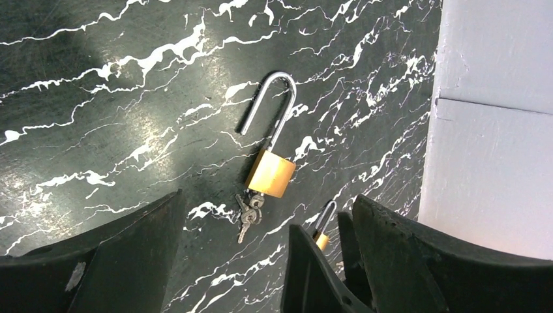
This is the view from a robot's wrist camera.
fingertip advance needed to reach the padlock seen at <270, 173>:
10.6 cm
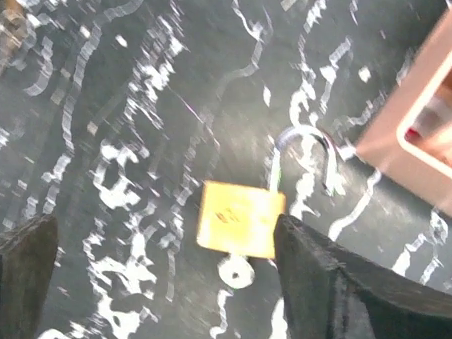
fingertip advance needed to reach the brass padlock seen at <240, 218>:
6.1 cm
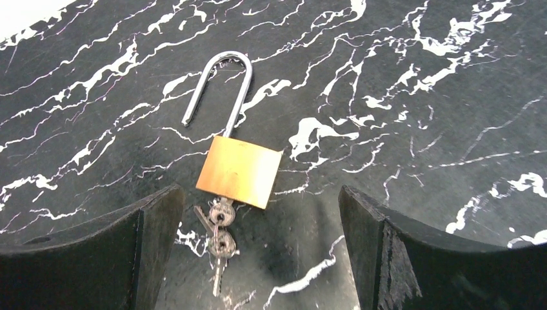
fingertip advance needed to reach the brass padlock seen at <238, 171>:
4.6 cm
